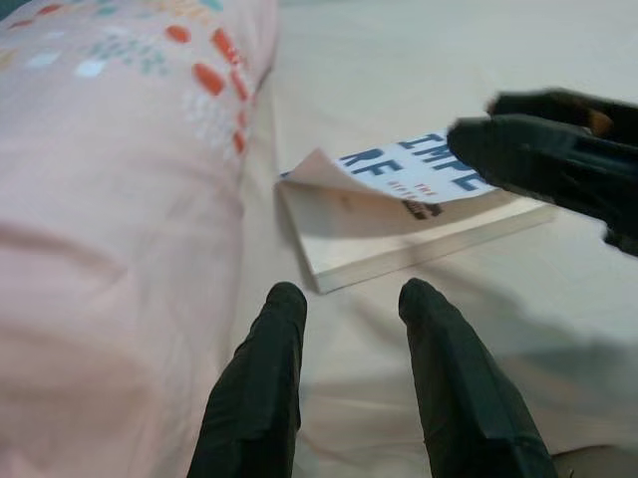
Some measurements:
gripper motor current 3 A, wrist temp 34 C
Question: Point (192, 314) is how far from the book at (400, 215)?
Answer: roughly 17.8 cm

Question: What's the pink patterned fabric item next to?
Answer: It's next to the book, on the left side of the picture.

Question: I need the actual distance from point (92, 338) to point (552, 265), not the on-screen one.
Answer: roughly 26.3 cm

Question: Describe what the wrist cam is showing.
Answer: Dark gripper fingers are in front of a paperback with its cover curling up, lying on a pale sheet beside a pink patterned pillow or cushion.

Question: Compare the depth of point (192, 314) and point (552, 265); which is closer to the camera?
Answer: point (192, 314)

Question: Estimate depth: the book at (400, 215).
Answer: roughly 31.0 cm

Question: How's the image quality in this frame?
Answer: Soft and slightly blurry, with dim lighting.

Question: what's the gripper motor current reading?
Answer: 3 A

